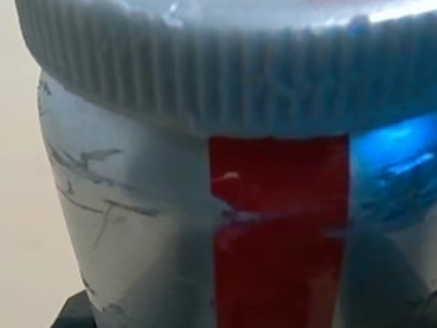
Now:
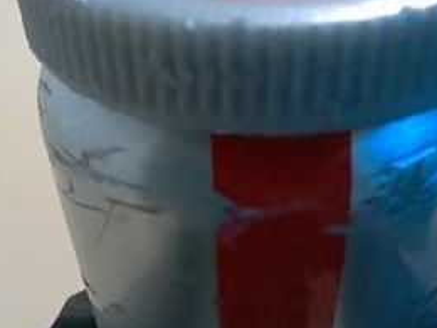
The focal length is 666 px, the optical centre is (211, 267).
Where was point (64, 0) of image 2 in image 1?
on the gripper
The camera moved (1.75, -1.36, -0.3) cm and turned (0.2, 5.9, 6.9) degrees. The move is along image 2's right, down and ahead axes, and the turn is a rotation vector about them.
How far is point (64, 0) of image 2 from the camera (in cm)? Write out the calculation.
Match in image 1: it moves with the camera, so can't triangulate
Depth ≈ 5.6 cm
